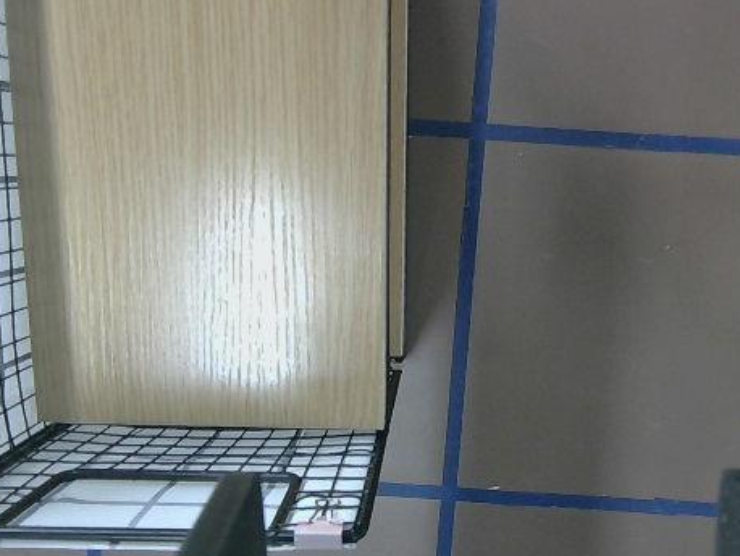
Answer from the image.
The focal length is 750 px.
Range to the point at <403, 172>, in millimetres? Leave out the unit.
457
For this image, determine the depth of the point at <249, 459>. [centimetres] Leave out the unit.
41.1
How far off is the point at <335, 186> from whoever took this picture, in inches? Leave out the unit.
17.3
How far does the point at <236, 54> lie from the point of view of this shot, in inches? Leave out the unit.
16.5
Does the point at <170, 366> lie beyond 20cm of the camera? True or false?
true
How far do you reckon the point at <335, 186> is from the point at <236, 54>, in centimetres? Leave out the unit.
8.9
